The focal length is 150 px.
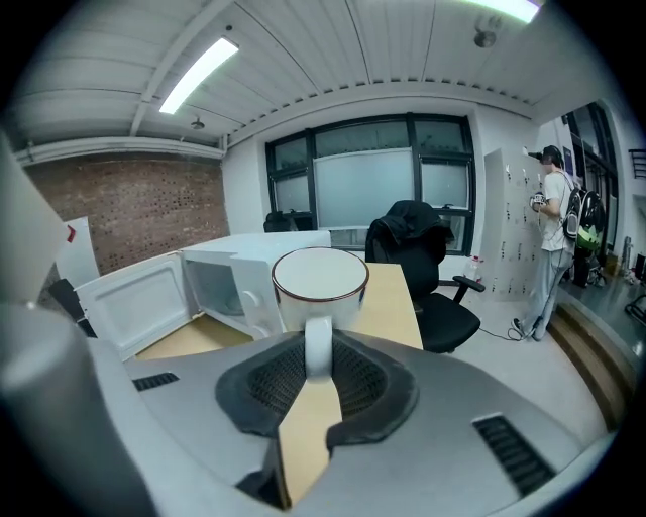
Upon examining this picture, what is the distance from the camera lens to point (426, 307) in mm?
883

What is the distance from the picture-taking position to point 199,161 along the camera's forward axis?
240.9 centimetres

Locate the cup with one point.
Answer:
[319, 285]

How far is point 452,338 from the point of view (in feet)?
1.940

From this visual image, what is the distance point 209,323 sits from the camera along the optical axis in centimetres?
46.6

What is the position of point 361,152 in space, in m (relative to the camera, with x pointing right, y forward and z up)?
(0.703, 2.212, 1.734)

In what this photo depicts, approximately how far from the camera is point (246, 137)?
2411mm

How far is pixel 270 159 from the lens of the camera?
280.8 cm

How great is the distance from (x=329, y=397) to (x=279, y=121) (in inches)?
129.48

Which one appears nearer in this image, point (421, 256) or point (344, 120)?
point (421, 256)

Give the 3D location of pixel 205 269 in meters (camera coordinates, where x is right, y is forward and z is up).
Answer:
(-0.409, 0.470, -0.044)

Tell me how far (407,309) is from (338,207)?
2427 millimetres

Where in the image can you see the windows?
(373,186)

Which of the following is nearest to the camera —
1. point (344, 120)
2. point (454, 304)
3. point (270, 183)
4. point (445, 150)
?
point (454, 304)

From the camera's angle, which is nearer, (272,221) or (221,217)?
(272,221)

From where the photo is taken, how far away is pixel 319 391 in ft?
0.852

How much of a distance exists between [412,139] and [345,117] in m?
1.136

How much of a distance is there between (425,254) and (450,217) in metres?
1.838

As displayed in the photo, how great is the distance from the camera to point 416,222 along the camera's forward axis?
930mm
